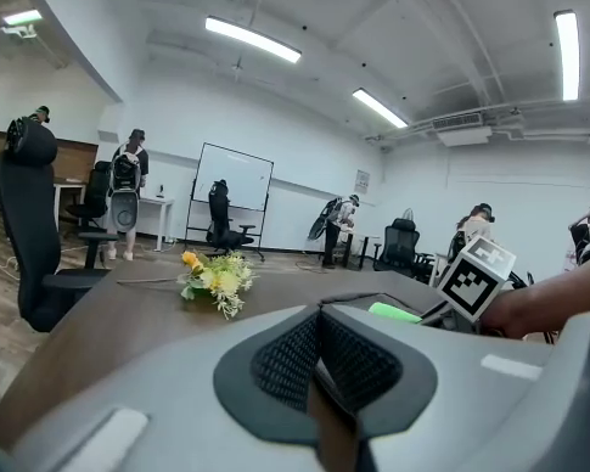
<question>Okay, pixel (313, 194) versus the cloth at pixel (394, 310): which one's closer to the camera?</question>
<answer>The cloth at pixel (394, 310) is in front.</answer>
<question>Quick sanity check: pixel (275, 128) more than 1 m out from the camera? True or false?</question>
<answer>true</answer>
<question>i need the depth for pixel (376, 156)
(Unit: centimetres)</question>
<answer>Pixel (376, 156) sits about 410.8 cm away.</answer>
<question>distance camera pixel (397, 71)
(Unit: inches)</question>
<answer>Its depth is about 72.2 in.</answer>
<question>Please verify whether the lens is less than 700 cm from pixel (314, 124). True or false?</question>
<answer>true</answer>
